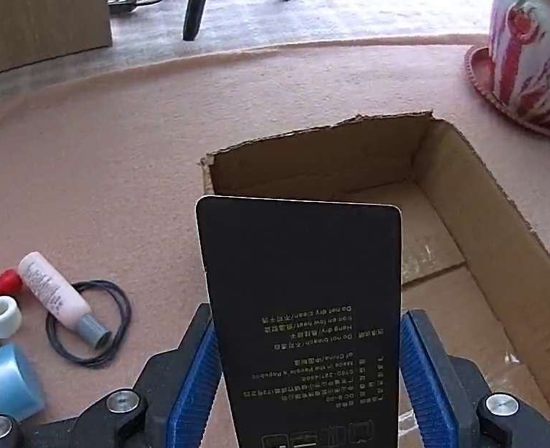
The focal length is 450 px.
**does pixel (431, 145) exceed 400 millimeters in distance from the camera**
No.

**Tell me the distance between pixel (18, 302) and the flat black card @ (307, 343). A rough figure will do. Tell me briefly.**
A string stretched from pixel (18, 302) to the flat black card @ (307, 343) would measure 224 millimeters.

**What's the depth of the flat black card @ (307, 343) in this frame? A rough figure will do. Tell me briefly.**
The camera sees the flat black card @ (307, 343) at a depth of 101 millimeters.

